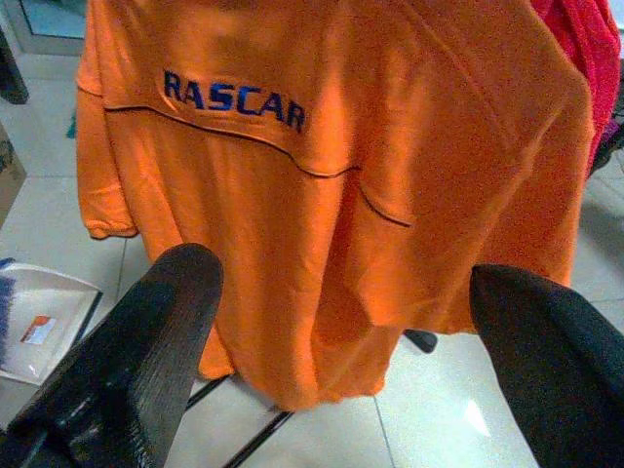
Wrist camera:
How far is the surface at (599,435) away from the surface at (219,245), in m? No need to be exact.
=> about 0.40 m
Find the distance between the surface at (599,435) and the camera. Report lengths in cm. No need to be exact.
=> about 6 cm
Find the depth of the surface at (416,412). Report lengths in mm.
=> about 833 mm
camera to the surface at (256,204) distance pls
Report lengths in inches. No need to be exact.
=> about 15 in
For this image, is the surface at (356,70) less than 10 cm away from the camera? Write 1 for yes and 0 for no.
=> 0
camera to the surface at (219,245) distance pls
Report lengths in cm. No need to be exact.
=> about 44 cm
